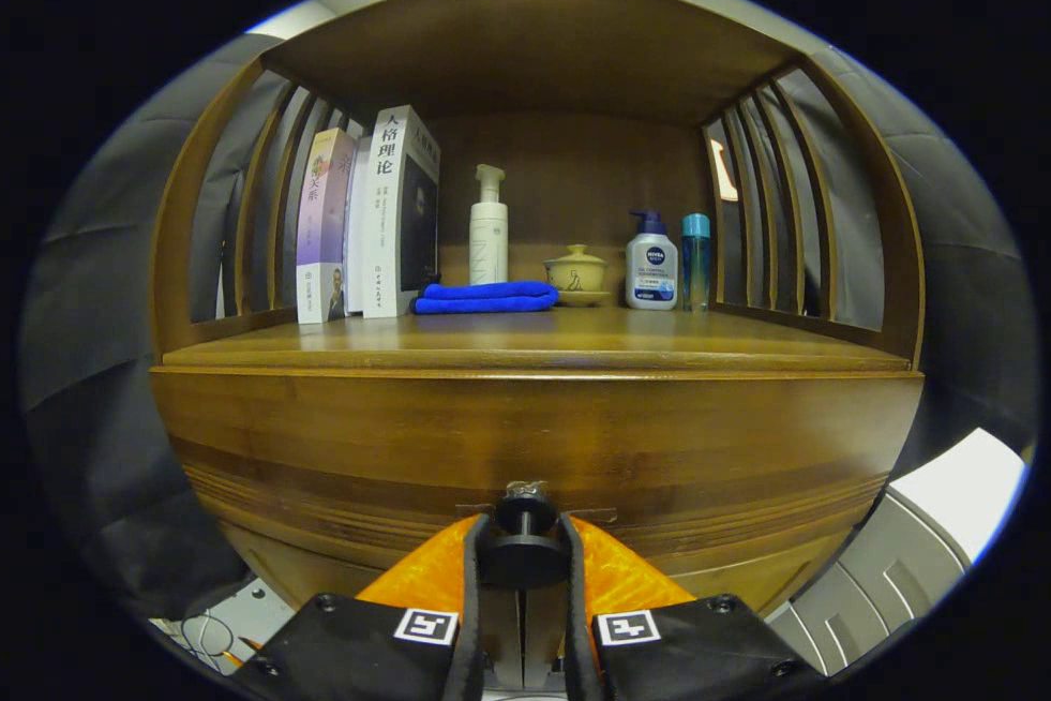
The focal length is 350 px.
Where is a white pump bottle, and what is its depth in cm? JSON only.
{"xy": [488, 230], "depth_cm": 34.5}
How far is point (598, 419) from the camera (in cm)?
13.9
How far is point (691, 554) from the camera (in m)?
0.159
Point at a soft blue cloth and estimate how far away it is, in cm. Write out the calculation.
Location: (526, 295)
Endpoints: (415, 299), (558, 295)
Size in pixels = sqrt((558 - 415)^2 + (299 - 295)^2) = 143 px
True size: about 13.4 cm
Depth = focal length * true size / size in pixels = 350 * 13.4 / 143 = 32.8 cm
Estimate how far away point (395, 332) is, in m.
0.196
